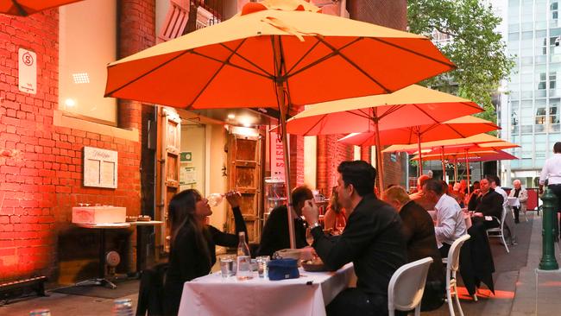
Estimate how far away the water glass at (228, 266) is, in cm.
414.1
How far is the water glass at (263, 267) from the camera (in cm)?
416.0
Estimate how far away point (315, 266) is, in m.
4.281
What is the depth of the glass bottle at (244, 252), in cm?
409.8
